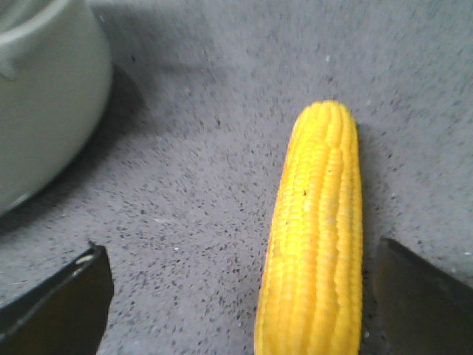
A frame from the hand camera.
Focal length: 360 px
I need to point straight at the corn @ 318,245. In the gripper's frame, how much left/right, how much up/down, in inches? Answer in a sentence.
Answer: The sideways and vertical offset from the gripper's axis to the corn @ 318,245 is 1.5in to the right and 1.0in down.
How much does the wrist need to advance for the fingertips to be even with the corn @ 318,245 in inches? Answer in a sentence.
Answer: Along where the gripper points, the separation between its tips and the corn @ 318,245 is 2.1in.
